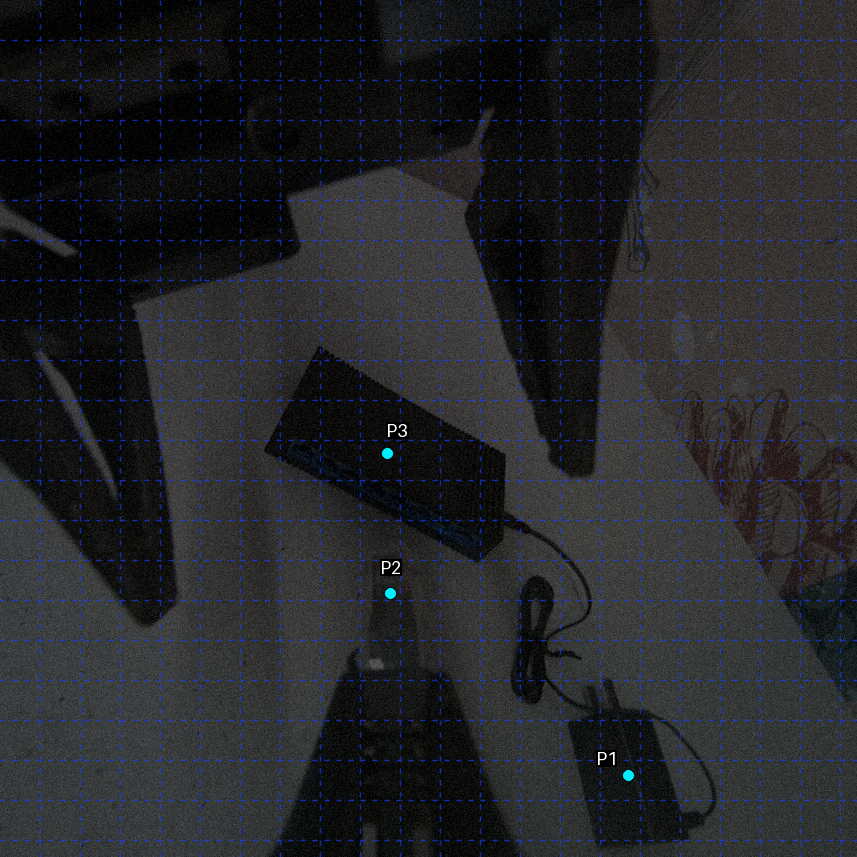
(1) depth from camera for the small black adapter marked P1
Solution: About 21.9 cm.
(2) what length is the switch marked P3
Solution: About 14.0 cm.
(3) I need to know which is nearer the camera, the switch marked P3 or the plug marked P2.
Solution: The plug.
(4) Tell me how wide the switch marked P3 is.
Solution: About 6.7 cm.
